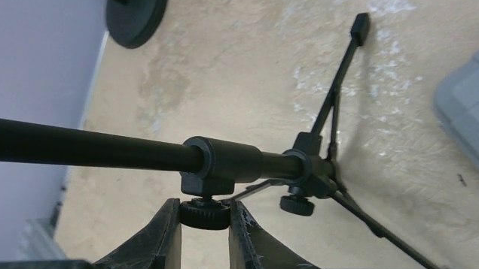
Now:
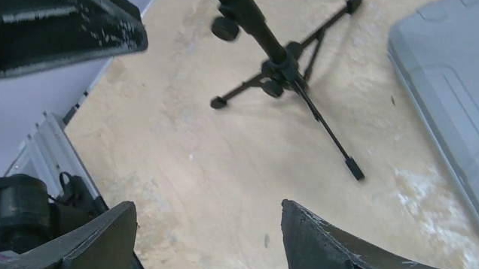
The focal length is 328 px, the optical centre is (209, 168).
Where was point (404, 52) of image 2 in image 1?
[476, 134]
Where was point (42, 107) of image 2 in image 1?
[25, 214]
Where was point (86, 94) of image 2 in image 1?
[63, 189]
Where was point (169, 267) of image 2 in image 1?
out of view
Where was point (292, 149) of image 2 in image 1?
[330, 259]
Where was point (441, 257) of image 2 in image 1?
out of view
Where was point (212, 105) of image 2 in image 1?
hidden
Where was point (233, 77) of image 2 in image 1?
hidden
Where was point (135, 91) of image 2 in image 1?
[113, 187]
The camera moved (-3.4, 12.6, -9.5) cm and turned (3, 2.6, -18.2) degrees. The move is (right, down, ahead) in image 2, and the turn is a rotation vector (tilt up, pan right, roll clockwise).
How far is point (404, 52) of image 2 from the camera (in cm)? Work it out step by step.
Match in image 1: (476, 134)
Lens distortion: too large to triangulate
Estimated depth ≈ 26.2 cm
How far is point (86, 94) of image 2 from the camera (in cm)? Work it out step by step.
Match in image 1: (63, 189)
Lens distortion: small
Without the rotation = (63, 189) rotated by (-3, -2.6, 18.2) degrees = (43, 156)
Shift in y = 156 − 94 = 62 px
Pixels from centre = 156 − 168 = -12 px
Depth = (focal length × move down − pixels from centre × move ahead) ÷ shift = (328 × 12.6 − (-12) × (-9.5)) ÷ 62 = (4132.8 − 114) ÷ 62 = 4018.8 ÷ 62 = 64.8 cm
